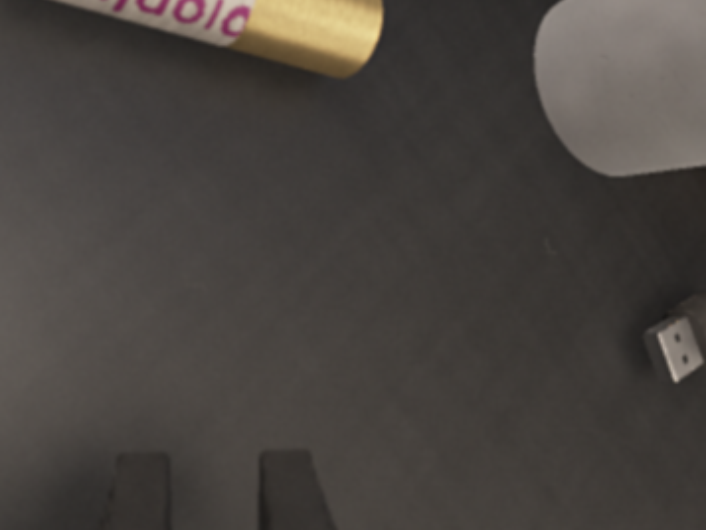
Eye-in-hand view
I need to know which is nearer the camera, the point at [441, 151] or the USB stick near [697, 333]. The point at [441, 151].
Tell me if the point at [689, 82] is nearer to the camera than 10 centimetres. No.
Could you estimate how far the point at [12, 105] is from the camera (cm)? About 12.1 centimetres.
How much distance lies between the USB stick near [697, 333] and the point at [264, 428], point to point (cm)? About 11.5 centimetres.
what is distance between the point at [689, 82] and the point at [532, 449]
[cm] About 8.0 centimetres.
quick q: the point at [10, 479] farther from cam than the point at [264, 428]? No.
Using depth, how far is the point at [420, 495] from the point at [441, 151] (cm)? About 7.1 centimetres.
